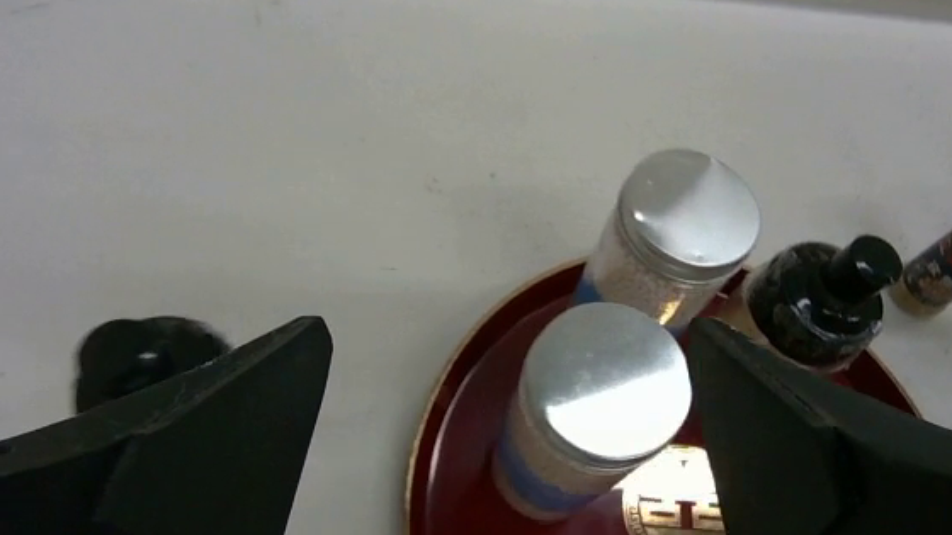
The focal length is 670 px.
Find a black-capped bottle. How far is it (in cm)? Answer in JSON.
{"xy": [808, 304], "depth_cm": 30.1}
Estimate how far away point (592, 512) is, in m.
0.35
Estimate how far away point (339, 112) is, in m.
0.46
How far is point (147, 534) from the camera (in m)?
0.08
